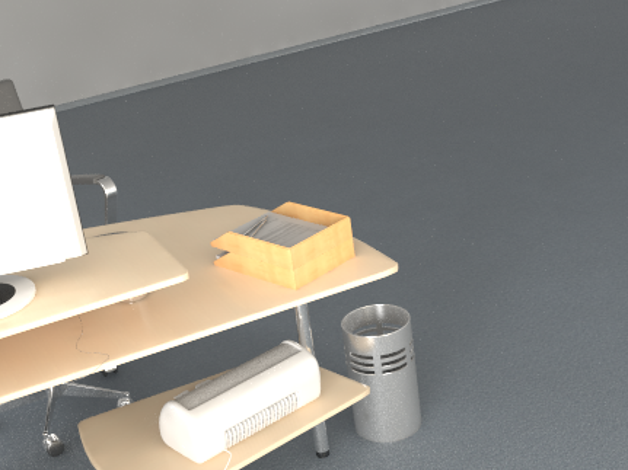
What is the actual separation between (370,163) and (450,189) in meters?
0.56

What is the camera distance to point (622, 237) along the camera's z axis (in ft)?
16.4

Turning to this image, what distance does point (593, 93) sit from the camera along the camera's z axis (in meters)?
6.61

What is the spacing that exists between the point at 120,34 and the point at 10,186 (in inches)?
186

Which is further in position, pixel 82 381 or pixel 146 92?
pixel 146 92

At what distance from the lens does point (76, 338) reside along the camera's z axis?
10.4ft

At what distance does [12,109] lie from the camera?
4.26 metres

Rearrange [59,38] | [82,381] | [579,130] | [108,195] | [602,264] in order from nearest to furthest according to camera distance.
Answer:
1. [108,195]
2. [82,381]
3. [602,264]
4. [579,130]
5. [59,38]

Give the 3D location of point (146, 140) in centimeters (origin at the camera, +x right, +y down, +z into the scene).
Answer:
(-88, -50, 685)

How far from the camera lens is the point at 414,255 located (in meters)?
5.10

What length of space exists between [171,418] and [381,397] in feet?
2.34

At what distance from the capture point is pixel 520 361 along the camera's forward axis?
4237mm

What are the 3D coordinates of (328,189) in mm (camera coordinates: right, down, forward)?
(67, -203, 5867)

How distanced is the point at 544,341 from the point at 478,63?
3286mm

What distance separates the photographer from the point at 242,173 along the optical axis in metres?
6.20

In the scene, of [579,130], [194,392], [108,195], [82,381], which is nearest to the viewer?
[194,392]

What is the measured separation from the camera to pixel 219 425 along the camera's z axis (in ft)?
11.1

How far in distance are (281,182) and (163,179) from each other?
62 centimetres

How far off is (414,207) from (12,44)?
292 cm

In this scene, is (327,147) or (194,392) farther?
(327,147)

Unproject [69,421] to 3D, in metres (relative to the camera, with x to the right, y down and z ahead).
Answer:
(-0.81, 0.62, 4.27)

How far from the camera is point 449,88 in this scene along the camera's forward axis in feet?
23.0
